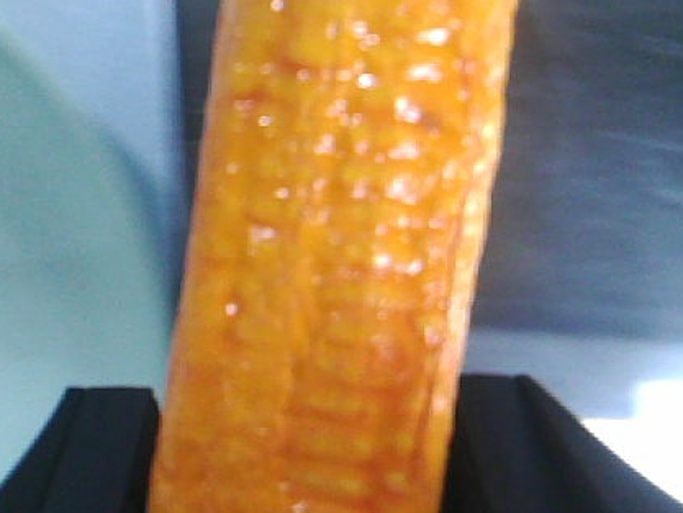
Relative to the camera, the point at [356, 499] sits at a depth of 8.9 centimeters.
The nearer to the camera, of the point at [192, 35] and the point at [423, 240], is the point at [423, 240].
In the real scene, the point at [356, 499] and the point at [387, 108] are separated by 4.2 centimeters, point to point.
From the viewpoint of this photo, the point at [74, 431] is 9.6 centimeters away.
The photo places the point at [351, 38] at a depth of 8.8 centimeters.
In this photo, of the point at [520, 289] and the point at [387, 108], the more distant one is the point at [520, 289].
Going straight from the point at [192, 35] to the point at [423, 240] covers 7.7 centimeters.
